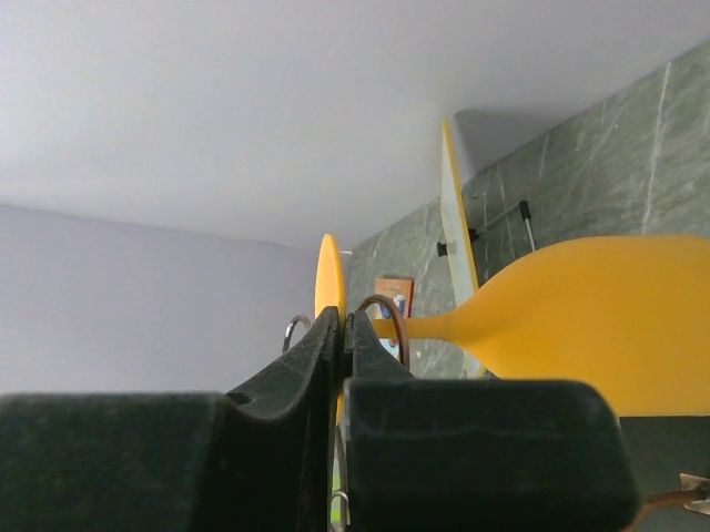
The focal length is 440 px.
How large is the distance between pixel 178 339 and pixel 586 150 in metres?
0.833

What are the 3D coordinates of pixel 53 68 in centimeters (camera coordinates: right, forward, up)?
(-33.0, 45.9, 20.8)

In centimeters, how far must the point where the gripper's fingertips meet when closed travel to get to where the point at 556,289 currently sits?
8.0

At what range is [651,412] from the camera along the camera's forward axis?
16.5cm

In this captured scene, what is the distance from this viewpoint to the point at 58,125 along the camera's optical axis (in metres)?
0.570

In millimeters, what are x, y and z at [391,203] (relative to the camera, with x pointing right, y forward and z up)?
(51, 805, 110)

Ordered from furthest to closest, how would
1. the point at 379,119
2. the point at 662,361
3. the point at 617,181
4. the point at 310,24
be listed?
the point at 379,119, the point at 617,181, the point at 310,24, the point at 662,361

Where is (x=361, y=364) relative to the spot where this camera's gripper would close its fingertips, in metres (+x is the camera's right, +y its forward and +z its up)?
(0.003, -0.058, -0.004)

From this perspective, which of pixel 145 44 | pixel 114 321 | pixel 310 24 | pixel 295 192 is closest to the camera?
pixel 310 24

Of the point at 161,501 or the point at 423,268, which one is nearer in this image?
the point at 161,501

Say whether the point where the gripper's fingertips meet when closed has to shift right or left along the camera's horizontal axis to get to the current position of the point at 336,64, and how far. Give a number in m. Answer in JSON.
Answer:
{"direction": "left", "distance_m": 0.025}

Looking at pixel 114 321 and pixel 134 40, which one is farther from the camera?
pixel 114 321

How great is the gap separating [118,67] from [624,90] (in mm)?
540

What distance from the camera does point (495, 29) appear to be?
396 mm

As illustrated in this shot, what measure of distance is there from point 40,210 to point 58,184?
0.568ft

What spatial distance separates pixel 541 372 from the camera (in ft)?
0.531

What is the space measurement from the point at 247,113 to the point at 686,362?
51.1cm

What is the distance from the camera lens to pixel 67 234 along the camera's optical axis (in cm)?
87.8

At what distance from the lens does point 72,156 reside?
65.2 cm

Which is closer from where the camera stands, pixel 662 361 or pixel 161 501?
pixel 161 501

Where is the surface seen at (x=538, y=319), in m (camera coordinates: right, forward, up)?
(0.066, 0.164, -0.021)

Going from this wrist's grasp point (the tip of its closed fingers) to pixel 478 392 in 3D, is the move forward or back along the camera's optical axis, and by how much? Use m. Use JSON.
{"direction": "back", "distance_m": 0.116}

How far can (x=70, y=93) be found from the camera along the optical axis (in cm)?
50.2

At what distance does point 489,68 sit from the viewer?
447 mm

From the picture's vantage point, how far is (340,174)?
695 millimetres

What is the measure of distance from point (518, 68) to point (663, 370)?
0.381 metres

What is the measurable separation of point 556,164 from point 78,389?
0.920 m
